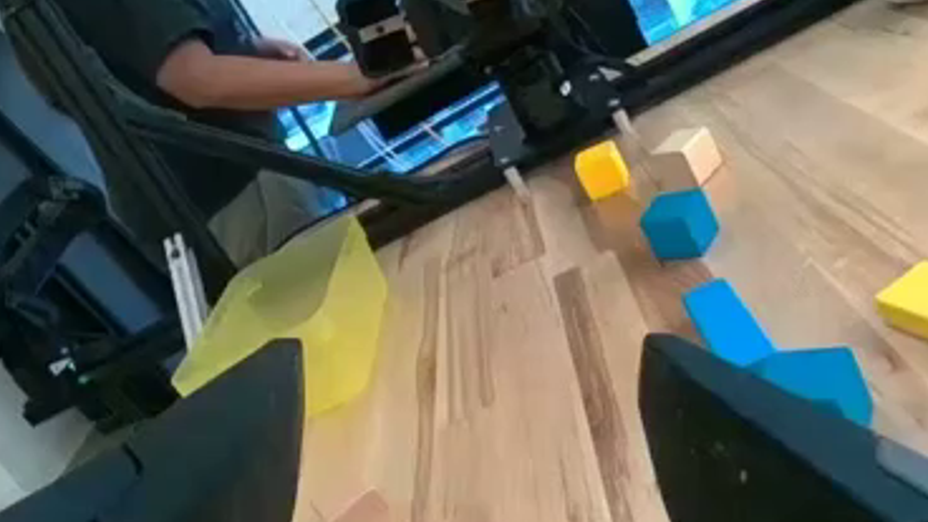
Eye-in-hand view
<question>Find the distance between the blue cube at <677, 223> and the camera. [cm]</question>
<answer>46.9 cm.</answer>
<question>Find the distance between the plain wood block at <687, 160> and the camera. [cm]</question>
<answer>54.7 cm.</answer>
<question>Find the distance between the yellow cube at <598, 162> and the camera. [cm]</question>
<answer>61.1 cm.</answer>
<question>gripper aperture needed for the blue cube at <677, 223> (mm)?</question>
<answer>38 mm.</answer>
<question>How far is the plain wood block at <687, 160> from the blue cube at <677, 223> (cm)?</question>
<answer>9.4 cm.</answer>
